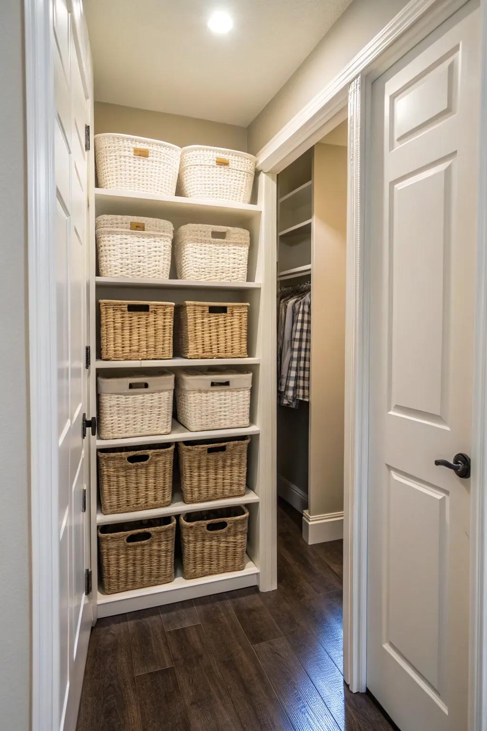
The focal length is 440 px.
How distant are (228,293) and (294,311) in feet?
2.07

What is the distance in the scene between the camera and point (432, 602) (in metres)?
1.34

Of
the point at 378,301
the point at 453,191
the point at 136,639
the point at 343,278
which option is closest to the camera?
the point at 453,191

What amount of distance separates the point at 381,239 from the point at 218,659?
1805mm

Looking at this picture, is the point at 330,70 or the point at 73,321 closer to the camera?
the point at 73,321

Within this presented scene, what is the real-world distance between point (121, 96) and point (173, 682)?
2692mm

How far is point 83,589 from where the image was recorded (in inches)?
69.7

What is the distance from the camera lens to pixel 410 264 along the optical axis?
1405 millimetres

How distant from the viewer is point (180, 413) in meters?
2.42

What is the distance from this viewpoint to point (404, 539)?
4.81 feet

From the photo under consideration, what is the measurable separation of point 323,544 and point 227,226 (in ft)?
6.80

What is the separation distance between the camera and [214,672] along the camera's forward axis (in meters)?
1.80

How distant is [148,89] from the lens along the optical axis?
219 centimetres

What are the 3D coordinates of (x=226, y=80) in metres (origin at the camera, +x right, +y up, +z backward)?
(-0.08, 1.35, -2.10)

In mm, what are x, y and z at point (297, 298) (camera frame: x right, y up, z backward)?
(382, 469, -3111)

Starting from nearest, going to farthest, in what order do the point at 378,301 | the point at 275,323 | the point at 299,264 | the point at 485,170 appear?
the point at 485,170 < the point at 378,301 < the point at 275,323 < the point at 299,264

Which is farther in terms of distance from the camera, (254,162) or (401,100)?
(254,162)

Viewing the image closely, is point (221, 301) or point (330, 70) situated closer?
point (330, 70)

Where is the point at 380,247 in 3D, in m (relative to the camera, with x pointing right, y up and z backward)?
(0.48, 0.41, -1.55)

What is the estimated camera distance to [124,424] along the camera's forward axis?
6.96 ft

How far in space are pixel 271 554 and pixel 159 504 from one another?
674 millimetres

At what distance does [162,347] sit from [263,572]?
131 centimetres

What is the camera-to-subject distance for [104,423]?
2.10 m
